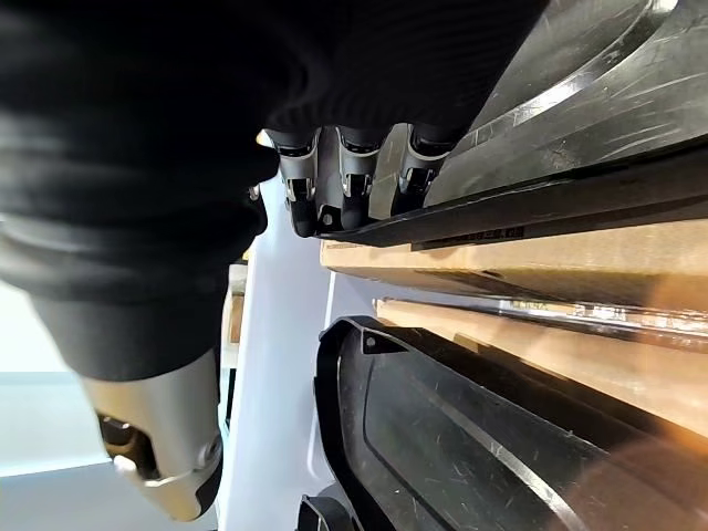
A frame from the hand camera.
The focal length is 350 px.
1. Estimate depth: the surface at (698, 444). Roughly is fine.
Roughly 0.09 meters
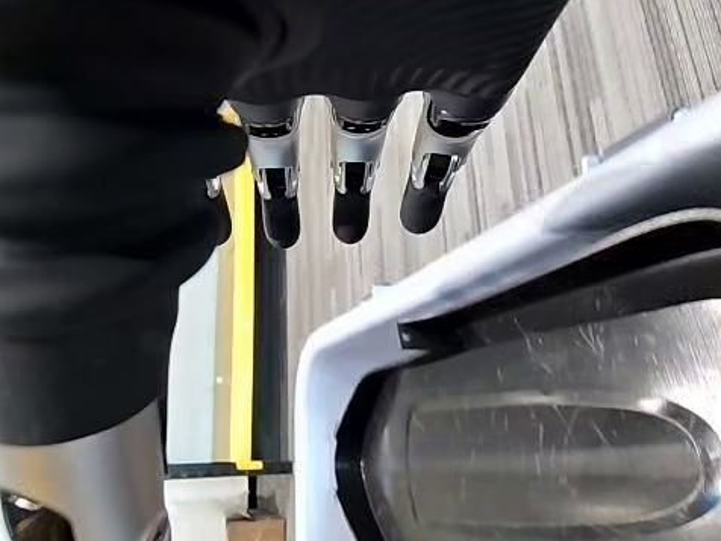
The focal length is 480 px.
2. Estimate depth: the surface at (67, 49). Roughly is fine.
Roughly 0.04 meters
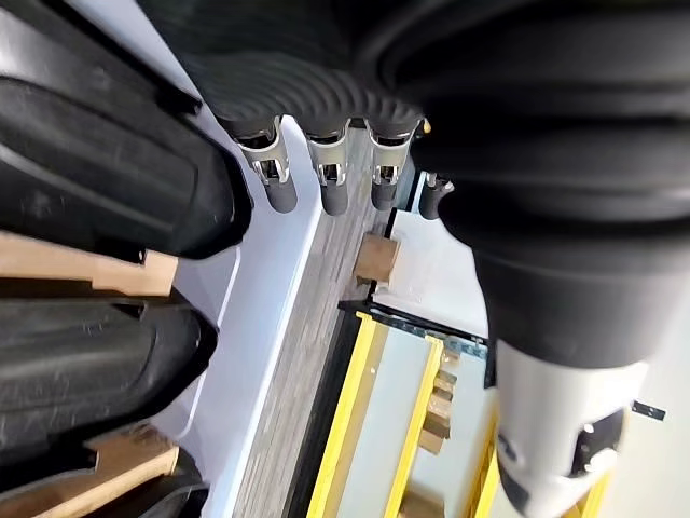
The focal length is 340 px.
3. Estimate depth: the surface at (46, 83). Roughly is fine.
Roughly 0.21 meters
